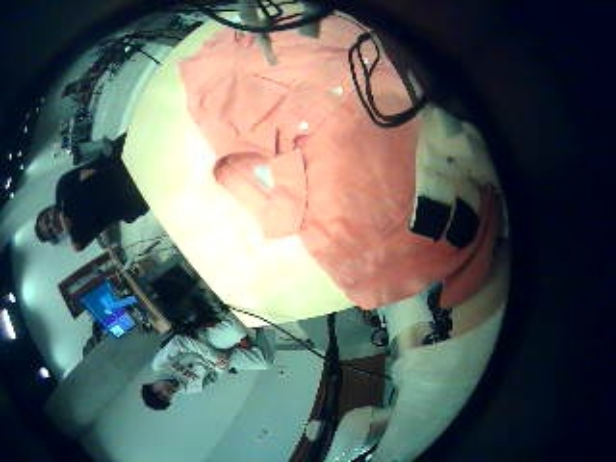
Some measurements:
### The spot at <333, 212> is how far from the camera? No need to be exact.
16 centimeters.

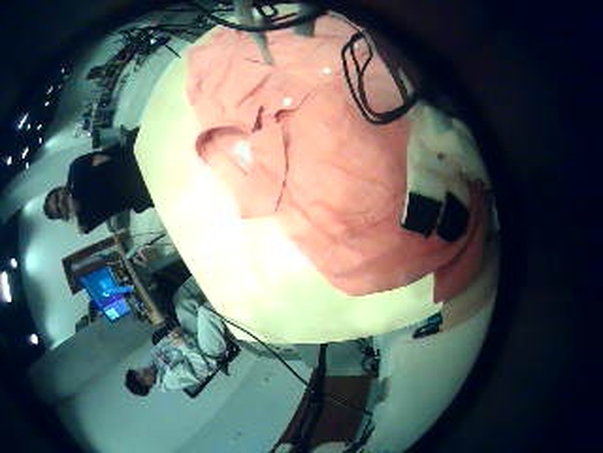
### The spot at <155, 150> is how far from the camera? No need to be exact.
28 centimeters.

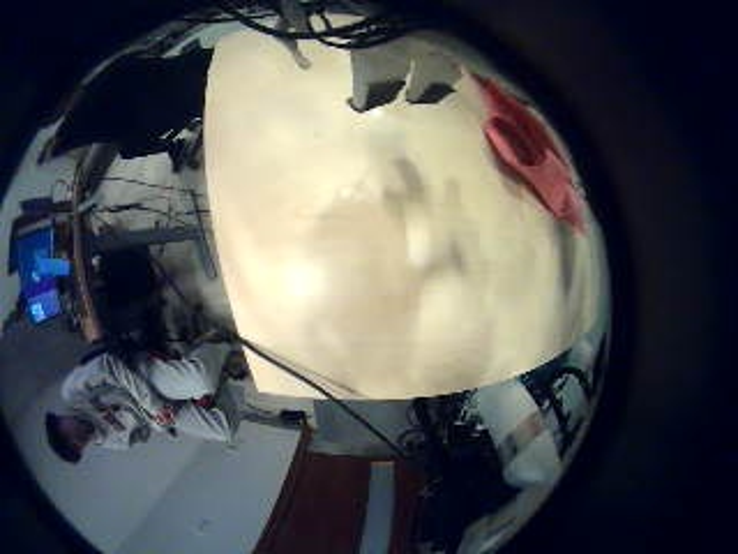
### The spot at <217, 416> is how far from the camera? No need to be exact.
77 centimeters.

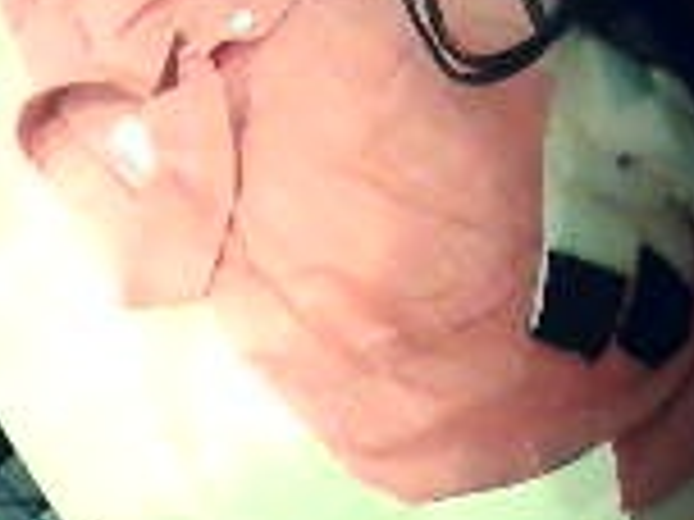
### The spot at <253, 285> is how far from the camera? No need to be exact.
17 centimeters.

